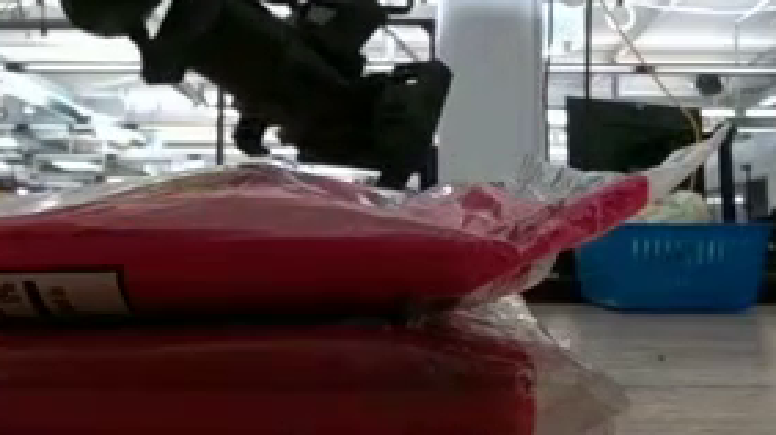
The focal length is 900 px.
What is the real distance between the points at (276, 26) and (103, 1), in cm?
10.1
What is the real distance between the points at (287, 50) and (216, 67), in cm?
4.4
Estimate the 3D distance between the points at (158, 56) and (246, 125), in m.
0.141
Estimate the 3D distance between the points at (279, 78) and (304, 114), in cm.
3.2
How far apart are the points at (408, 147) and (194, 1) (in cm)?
14.8
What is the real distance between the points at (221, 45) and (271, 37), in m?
0.032
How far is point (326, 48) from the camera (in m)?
0.569
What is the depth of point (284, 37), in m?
0.539
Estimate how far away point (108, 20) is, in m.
0.500
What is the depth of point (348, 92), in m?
0.573
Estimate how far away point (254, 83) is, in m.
0.536
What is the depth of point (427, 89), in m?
0.531
